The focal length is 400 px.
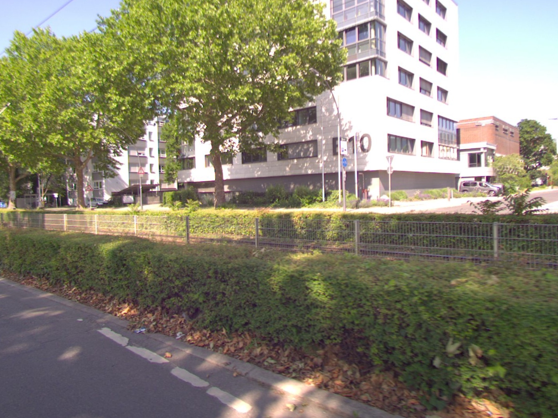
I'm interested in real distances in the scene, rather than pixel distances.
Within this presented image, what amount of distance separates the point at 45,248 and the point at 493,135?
217 ft

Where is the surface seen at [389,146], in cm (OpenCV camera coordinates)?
(1029, -572, 3721)

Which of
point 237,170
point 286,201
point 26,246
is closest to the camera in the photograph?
point 26,246

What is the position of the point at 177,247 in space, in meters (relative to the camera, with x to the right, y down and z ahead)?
(-2.74, 1.00, 10.77)

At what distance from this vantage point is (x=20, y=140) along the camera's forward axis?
41.5m

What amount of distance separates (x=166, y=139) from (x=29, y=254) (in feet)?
214

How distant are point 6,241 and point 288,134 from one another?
35.2m

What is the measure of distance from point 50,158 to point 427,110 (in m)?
43.9

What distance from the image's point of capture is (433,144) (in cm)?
4489

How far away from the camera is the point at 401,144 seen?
128 feet

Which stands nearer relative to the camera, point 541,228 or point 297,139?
point 541,228

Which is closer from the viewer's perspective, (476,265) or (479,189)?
(476,265)

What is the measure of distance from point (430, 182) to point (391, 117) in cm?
1212

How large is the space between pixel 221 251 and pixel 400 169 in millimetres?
31932

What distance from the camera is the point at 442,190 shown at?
147 feet

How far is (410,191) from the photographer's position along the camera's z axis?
41.0 m

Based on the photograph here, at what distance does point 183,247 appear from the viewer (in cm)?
1007

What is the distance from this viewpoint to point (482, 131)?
60.6m

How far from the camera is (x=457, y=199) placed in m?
39.3

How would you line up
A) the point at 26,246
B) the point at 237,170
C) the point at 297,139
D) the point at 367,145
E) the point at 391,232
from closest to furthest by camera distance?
1. the point at 26,246
2. the point at 391,232
3. the point at 367,145
4. the point at 297,139
5. the point at 237,170

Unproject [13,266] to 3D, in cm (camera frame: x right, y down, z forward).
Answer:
(-534, 113, 801)

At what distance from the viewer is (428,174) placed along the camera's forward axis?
44831mm

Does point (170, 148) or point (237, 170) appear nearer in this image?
point (237, 170)
